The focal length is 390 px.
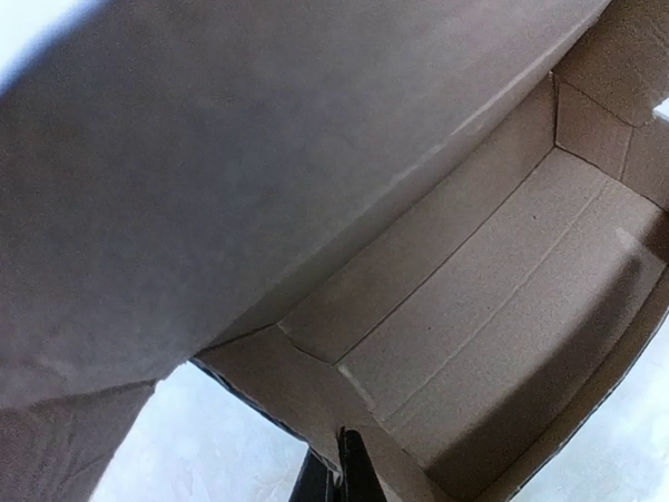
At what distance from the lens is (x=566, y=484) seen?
4.62 inches

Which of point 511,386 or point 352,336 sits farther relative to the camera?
point 352,336

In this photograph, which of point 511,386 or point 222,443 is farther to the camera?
point 222,443

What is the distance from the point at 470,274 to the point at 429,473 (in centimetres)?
8.9

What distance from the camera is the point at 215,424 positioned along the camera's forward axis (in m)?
0.194

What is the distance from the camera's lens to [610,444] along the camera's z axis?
11.7cm

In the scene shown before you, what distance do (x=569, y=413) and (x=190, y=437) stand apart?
0.628 ft

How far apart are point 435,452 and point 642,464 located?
0.090m

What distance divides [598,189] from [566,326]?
0.230 ft

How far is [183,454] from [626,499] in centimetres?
22.1

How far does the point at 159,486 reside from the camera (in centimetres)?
18.6

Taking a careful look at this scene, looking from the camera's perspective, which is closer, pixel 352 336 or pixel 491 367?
pixel 491 367

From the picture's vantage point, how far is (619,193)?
6.02 inches

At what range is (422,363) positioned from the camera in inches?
6.31

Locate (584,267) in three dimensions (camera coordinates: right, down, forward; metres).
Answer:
(0.110, 0.007, 0.149)

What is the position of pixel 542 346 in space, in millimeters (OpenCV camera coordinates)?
(87, 40, 145)

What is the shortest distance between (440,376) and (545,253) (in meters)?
0.073

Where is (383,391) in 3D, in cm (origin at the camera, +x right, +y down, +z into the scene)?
(2.1, 6.0, 16.1)

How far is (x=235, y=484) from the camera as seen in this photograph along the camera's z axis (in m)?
0.172

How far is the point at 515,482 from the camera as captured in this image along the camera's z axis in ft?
0.399

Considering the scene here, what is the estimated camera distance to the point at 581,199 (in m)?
0.162
